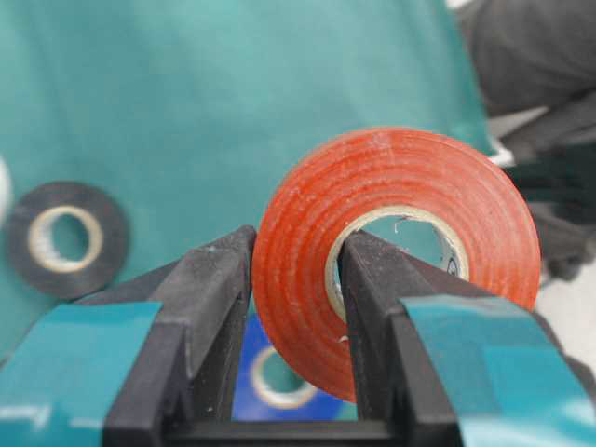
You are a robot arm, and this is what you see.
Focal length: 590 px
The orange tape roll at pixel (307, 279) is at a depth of 14 centimeters.
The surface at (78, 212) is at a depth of 35 centimeters.
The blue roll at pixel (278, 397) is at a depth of 36 centimeters.
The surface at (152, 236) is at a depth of 37 centimeters.
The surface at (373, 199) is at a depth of 14 centimeters.
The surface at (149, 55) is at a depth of 37 centimeters.
